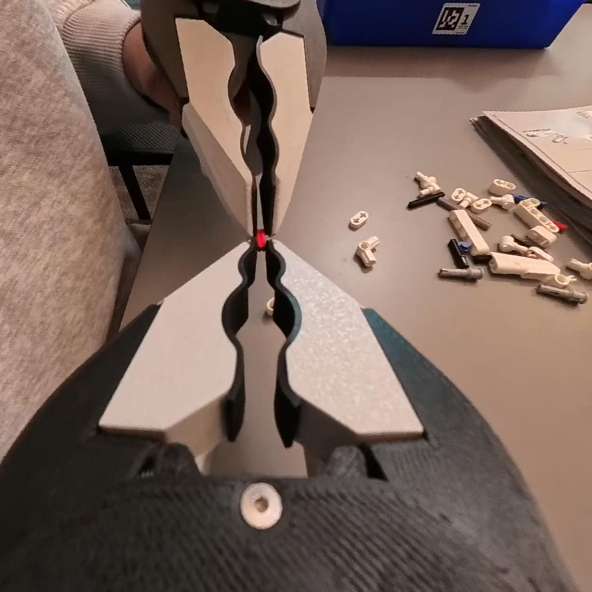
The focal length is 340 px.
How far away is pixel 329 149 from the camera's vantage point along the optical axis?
0.282 meters

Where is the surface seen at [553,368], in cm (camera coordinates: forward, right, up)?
(20.0, 13.5, -3.7)

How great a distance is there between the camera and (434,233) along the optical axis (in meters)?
0.244

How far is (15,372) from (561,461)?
0.249m

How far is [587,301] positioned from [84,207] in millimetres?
297

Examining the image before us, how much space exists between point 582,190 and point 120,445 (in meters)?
0.312

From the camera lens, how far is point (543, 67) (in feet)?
1.292

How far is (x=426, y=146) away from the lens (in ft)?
0.971

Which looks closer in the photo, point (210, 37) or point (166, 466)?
point (166, 466)

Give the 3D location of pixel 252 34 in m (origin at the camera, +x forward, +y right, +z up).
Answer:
(0.165, -0.024, 0.137)

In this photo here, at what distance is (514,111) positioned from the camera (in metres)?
0.320

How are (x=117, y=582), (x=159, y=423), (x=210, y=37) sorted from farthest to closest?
1. (x=210, y=37)
2. (x=159, y=423)
3. (x=117, y=582)

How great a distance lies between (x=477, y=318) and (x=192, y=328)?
0.181 m

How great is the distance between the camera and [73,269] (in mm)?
166

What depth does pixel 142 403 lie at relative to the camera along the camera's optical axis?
0.221 ft

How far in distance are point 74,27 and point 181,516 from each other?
299 mm

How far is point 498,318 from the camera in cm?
21.3

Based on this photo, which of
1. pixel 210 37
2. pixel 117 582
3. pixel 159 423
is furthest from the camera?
pixel 210 37

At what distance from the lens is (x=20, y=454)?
0.057m

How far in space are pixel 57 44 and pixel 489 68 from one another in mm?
423

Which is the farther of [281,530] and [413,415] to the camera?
[413,415]

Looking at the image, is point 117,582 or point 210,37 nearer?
point 117,582

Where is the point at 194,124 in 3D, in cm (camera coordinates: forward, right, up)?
(13.9, -4.6, 7.6)
